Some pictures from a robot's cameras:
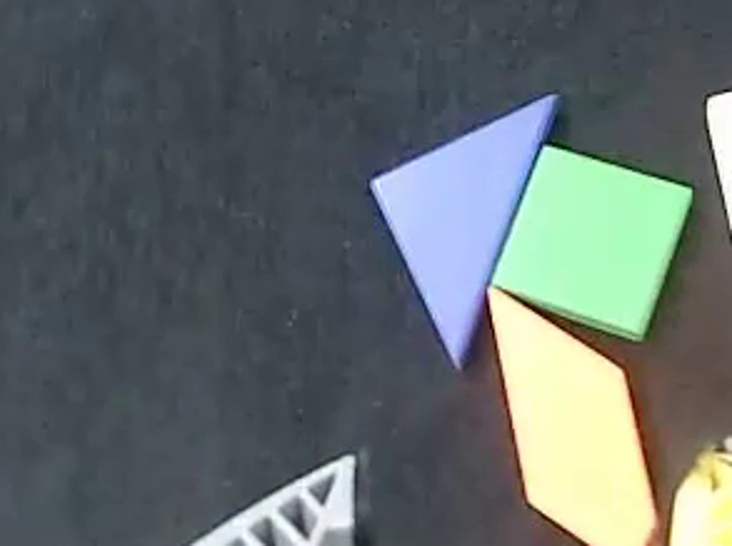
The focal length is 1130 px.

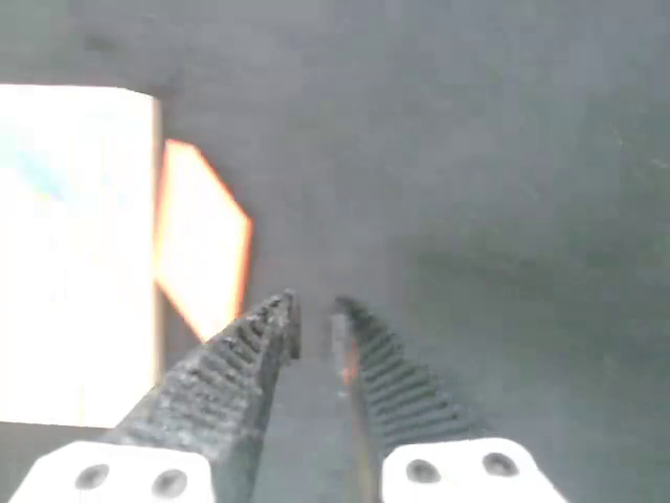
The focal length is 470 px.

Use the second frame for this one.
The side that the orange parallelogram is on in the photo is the left.
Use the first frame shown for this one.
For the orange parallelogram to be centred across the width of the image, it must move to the left.
